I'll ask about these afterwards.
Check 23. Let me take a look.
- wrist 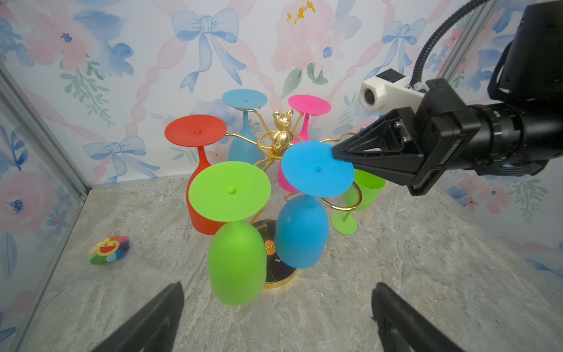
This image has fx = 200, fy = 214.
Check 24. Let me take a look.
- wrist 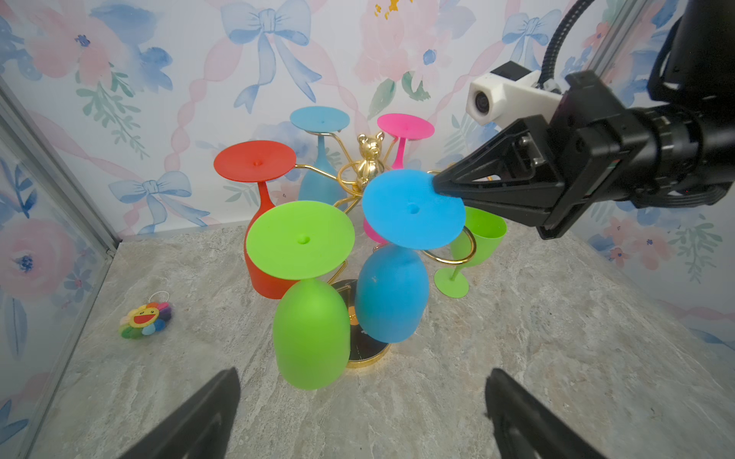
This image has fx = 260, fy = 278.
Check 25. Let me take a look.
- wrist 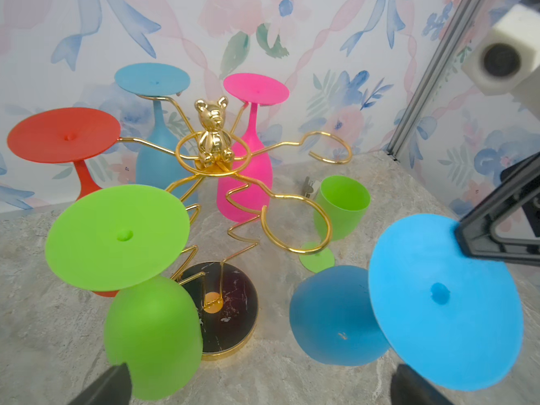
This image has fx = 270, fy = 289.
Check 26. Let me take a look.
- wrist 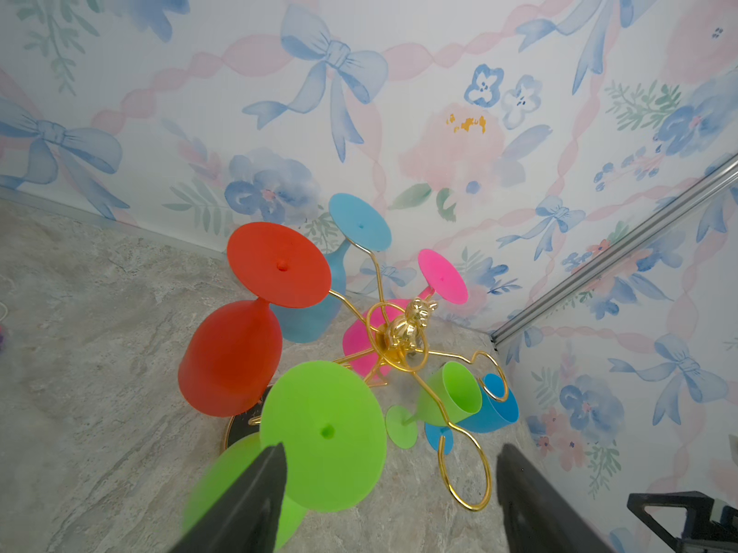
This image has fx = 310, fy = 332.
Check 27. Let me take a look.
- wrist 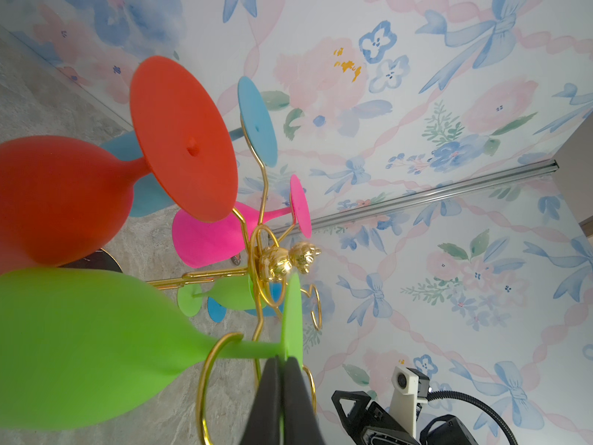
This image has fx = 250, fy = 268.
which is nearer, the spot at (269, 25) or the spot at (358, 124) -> the spot at (269, 25)
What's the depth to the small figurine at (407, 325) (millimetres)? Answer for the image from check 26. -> 260 mm
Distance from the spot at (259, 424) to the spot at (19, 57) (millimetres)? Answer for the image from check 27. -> 502 mm
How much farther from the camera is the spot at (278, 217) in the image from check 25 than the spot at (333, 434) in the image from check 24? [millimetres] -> 262 mm
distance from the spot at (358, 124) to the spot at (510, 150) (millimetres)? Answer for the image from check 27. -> 501 mm
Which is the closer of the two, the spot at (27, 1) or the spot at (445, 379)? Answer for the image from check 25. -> the spot at (445, 379)
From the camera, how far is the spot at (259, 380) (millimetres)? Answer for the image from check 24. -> 398 mm
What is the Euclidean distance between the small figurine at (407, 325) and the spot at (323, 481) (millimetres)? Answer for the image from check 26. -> 132 mm
